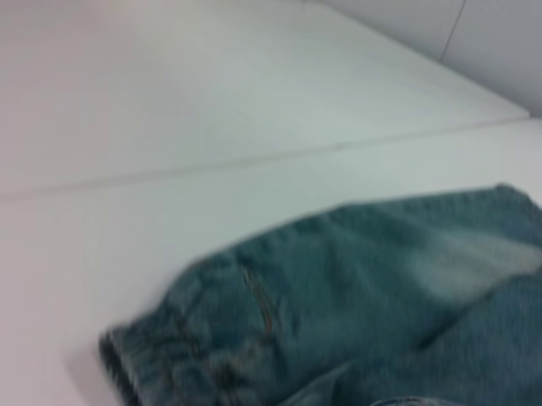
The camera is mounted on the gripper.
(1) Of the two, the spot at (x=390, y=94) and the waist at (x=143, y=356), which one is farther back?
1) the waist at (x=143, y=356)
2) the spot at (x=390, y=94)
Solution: 2
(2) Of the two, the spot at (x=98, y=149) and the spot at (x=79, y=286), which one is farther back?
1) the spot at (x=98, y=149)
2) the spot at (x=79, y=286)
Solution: 1
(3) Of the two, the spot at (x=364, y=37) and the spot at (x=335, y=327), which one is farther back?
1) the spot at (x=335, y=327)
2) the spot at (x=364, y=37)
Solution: 2
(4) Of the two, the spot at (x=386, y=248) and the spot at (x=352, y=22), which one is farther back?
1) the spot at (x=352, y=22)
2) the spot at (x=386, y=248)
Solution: 1
